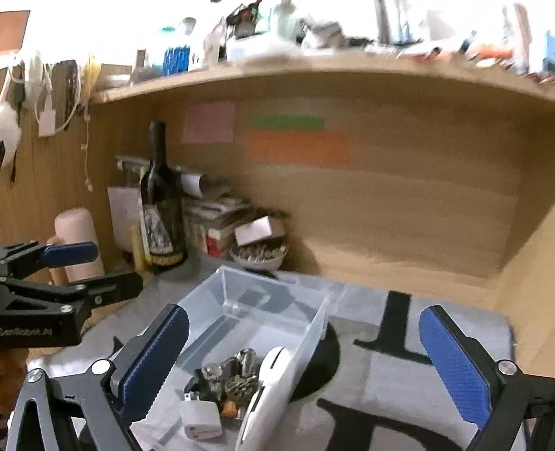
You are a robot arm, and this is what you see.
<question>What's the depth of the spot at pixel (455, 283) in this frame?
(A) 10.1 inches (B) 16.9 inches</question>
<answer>B</answer>
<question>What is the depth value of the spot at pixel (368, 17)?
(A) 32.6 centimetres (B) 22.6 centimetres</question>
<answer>A</answer>
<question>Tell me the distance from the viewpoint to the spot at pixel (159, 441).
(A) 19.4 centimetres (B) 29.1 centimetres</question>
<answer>A</answer>
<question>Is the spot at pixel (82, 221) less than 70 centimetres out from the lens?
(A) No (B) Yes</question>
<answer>B</answer>
